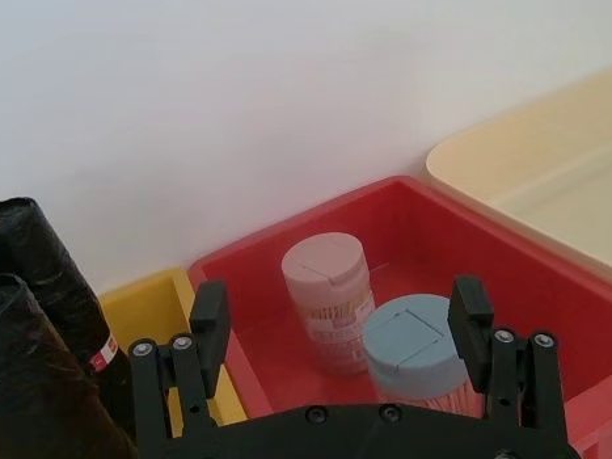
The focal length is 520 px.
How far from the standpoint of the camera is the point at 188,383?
5.39 inches

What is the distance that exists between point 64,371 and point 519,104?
396mm

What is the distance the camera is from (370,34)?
36.4cm

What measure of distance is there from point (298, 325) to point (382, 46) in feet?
0.681

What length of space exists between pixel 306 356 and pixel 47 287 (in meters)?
0.160

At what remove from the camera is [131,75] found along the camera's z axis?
0.328 m

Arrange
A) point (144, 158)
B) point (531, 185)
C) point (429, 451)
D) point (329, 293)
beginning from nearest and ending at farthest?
1. point (429, 451)
2. point (329, 293)
3. point (144, 158)
4. point (531, 185)

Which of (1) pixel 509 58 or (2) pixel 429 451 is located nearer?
(2) pixel 429 451

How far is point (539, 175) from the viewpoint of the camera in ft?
1.470

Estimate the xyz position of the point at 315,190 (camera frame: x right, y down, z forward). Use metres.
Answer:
(0.007, -0.029, 0.397)

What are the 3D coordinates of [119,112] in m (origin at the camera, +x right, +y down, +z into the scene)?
(-0.118, -0.075, 0.335)

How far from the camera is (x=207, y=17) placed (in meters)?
0.326

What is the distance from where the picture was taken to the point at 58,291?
0.252 meters

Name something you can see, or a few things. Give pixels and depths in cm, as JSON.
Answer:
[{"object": "small red-and-white label", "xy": [104, 354], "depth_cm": 26.4}, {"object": "smooth plain black cylindrical roll", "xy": [5, 420], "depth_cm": 17.4}]

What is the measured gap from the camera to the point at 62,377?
0.189 m

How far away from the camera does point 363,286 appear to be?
297 mm

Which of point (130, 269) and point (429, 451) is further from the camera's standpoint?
point (130, 269)

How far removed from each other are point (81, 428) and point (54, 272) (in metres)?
0.088
